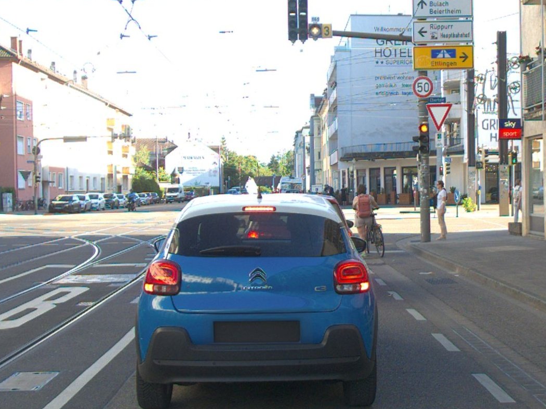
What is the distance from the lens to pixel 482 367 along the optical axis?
733 centimetres

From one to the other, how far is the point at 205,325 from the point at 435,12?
18898mm

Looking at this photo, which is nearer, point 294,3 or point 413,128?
point 294,3

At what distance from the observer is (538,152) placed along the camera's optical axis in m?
22.5

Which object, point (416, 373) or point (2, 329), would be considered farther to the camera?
point (2, 329)

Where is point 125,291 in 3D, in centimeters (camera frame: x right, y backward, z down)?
(-222, -1303, 126)

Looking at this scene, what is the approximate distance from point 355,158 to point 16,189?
28.4 meters

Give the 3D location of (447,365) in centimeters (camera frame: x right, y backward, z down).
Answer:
(155, -740, 137)

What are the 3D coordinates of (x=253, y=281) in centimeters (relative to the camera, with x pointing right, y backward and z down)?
(-12, -555, 48)

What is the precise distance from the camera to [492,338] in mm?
8807

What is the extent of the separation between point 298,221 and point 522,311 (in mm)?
5637

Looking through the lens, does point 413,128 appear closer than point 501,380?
No

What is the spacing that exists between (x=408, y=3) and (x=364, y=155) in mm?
46610

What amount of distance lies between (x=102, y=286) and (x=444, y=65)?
1271 centimetres

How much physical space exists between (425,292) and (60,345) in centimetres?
608

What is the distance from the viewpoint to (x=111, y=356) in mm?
8037

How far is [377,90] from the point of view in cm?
7353

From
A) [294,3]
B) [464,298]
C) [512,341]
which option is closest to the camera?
[512,341]

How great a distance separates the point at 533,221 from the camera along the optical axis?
22.5 metres

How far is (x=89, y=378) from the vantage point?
7118mm

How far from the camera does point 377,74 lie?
73474 mm

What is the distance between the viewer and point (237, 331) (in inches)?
218

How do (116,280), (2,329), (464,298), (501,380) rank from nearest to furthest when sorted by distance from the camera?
(501,380) < (2,329) < (464,298) < (116,280)
